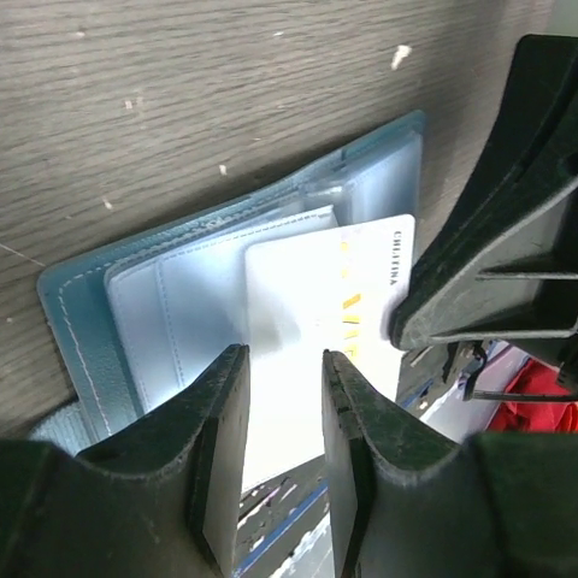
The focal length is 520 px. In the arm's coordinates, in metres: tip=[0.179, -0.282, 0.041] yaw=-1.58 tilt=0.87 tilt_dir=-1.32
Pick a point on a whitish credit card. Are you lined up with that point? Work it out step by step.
Whitish credit card: pixel (299, 289)
Where the gripper would land if lowered vertically: (241, 328)
Error right in the picture: about 0.018 m
Error up in the picture: about 0.009 m
Picture right, in the arm's axes = (cos(yaw), sin(yaw)) = (cos(-1.58), sin(-1.58)) = (-0.009, -1.000)
Picture up, in the arm's axes = (-sin(yaw), cos(yaw)) = (1.000, -0.009)
Move = error right * picture right + error up * picture up = 0.018 * (-0.009, -1.000) + 0.009 * (1.000, -0.009) = (0.009, -0.018) m
Goal = tip + move = (0.179, -0.282) + (0.009, -0.018) = (0.188, -0.300) m
Length of the move = sqrt(0.009^2 + (-0.018)^2) = 0.02012 m
Lined up (within 0.02 m)? 0.02012 >= 0.02, so no
